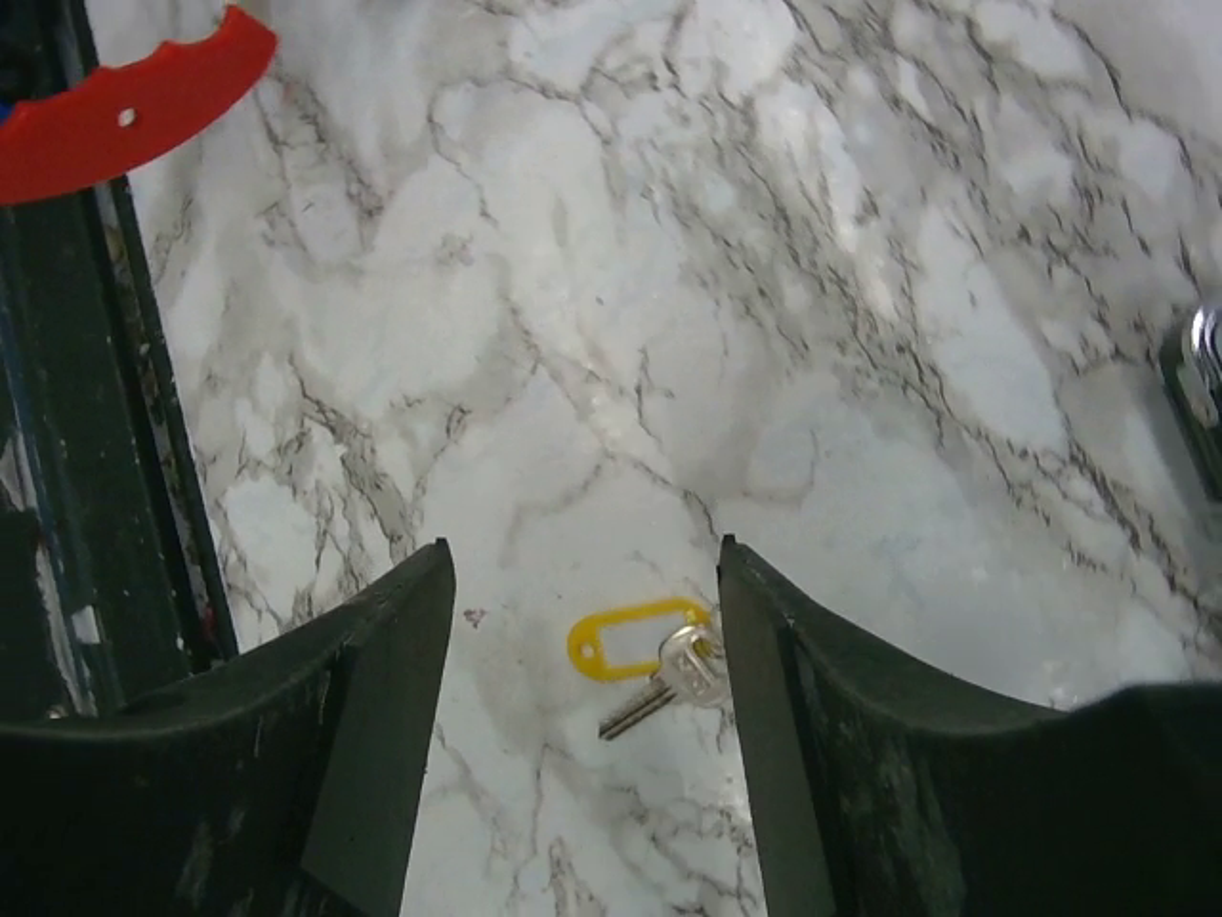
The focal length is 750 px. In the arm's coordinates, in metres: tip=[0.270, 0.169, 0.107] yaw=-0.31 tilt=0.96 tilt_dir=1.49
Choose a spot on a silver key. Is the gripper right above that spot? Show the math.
Silver key: pixel (690, 677)
Going straight down, the gripper lands at: (690, 539)
Gap right in the picture ~ -0.001 m
Gap up in the picture ~ -0.043 m
Picture right, in the arm's axes = (cos(yaw), sin(yaw)) = (cos(-0.31), sin(-0.31)) = (0.952, -0.305)
Picture up, in the arm's axes = (-sin(yaw), cos(yaw)) = (0.305, 0.952)
Move = gap right * picture right + gap up * picture up = -0.001 * (0.952, -0.305) + (-0.043) * (0.305, 0.952) = (-0.014, -0.041) m
Goal = tip + move = (0.270, 0.169) + (-0.014, -0.041) = (0.256, 0.128) m
Distance to move = sqrt((-0.014)**2 + (-0.041)**2) = 0.043 m
Lined up (within 0.02 m)? 0.043 >= 0.02, so no
